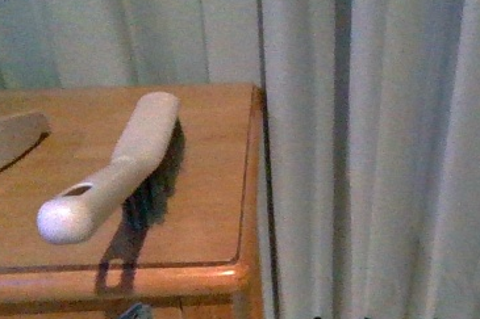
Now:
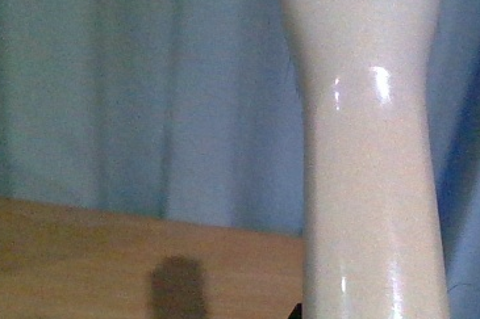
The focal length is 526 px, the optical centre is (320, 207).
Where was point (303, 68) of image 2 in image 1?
moved
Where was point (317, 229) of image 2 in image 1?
moved
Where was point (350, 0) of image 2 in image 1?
out of view
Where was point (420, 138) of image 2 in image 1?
moved
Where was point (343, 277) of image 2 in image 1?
moved
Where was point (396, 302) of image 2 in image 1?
moved
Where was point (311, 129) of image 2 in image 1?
moved
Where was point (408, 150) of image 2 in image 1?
moved
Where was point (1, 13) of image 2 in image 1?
out of view
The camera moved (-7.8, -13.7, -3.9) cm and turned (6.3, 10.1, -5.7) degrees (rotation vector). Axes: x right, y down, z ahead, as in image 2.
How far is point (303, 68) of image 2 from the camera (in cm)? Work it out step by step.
Match in image 1: it moved, so can't triangulate
Depth by eye ≈ 9.9 cm
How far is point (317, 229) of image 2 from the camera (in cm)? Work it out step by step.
Match in image 1: it moved, so can't triangulate
Depth by eye ≈ 8.3 cm
